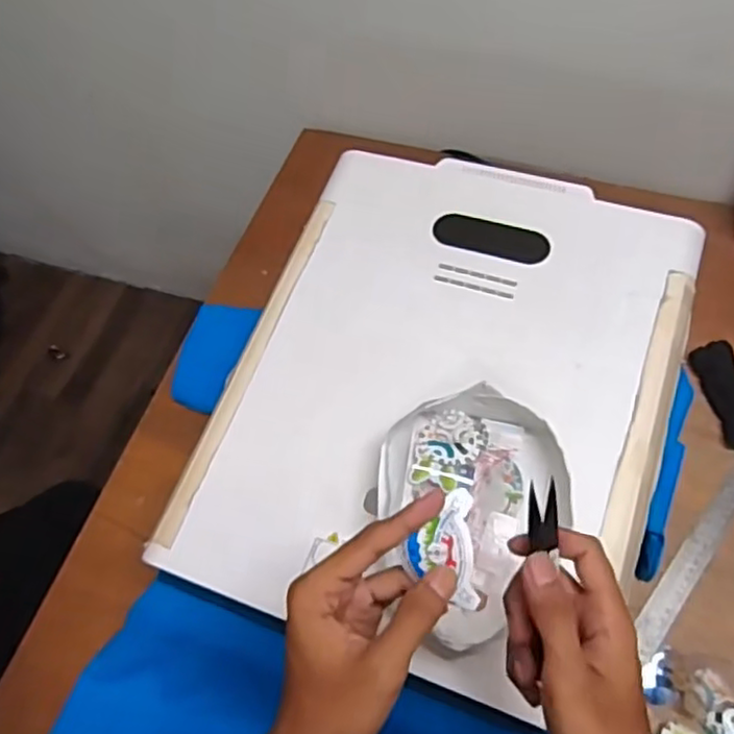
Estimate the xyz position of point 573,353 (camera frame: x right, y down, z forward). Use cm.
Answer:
(19.7, -1.2, 65.9)

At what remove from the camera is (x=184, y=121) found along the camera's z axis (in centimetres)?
207.6

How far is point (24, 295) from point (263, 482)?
5.507 feet

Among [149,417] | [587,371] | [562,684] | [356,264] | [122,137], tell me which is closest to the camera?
[562,684]

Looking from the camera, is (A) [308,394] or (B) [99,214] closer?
(A) [308,394]

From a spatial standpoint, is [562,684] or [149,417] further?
[149,417]

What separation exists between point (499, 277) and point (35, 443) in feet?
4.791

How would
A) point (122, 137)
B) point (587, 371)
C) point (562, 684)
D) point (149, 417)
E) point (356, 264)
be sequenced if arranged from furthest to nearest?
1. point (122, 137)
2. point (149, 417)
3. point (356, 264)
4. point (587, 371)
5. point (562, 684)

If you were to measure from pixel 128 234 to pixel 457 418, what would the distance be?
170.7 cm

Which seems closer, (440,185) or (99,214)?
(440,185)

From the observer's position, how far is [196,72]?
205.7 centimetres

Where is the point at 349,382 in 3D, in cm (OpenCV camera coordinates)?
(-1.7, 1.5, 67.6)

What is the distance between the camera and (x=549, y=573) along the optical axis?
379 millimetres

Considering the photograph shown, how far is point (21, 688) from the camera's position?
72.3 centimetres

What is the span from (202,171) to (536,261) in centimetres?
165.0

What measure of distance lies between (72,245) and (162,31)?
678mm

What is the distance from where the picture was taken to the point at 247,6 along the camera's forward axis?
6.786 feet

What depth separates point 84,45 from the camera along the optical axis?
1.984 m

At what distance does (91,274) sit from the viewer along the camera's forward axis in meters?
2.027

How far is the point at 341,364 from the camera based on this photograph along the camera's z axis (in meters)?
0.683

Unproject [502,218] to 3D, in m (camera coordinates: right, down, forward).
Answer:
(0.143, -0.158, 0.733)

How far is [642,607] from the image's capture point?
70.2cm

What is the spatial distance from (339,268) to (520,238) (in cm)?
19.2
